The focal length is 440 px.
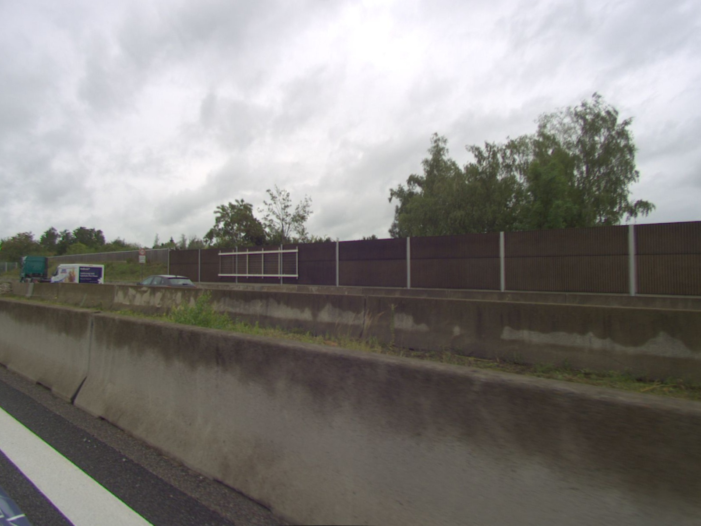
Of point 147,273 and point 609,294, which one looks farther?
point 147,273

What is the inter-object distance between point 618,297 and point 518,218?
20726 millimetres

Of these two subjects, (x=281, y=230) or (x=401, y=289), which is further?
(x=281, y=230)

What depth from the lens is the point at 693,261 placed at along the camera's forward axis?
19867 mm

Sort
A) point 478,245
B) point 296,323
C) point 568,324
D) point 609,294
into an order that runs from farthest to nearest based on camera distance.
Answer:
point 478,245, point 609,294, point 296,323, point 568,324

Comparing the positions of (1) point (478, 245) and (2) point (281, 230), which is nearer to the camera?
(1) point (478, 245)

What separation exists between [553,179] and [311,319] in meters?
28.0

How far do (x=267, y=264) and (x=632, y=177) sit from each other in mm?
30500

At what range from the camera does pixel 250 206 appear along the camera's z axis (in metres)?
60.0

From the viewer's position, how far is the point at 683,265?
65.9 feet

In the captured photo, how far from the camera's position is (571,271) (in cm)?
2277

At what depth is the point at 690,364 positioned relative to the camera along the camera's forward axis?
5957 mm

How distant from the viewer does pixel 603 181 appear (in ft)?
118

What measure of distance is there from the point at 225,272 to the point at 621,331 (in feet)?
122

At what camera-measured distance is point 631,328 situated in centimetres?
637

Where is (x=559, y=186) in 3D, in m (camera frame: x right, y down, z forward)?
(14.78, -5.27, 31.95)

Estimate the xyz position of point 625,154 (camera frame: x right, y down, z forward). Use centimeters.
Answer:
(2144, -822, 3535)

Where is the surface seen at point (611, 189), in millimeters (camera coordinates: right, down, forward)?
(20879, -5781, 36335)

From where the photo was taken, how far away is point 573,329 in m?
6.84

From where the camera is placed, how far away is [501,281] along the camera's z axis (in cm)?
2495

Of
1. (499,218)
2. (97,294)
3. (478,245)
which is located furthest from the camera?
(499,218)

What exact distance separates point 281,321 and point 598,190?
122 ft

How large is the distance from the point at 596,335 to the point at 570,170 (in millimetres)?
38895
